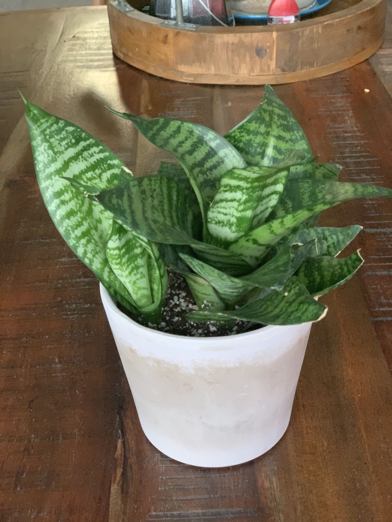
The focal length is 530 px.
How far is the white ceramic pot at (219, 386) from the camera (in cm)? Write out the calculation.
Edges: (100, 293), (310, 331)
True span: about 10.9 cm
Span in pixels = sqrt((310 - 100)^2 + (331 - 293)^2) = 213 px
Depth = focal length * true span / span in pixels = 530 * 10.9 / 213 = 27.1 cm
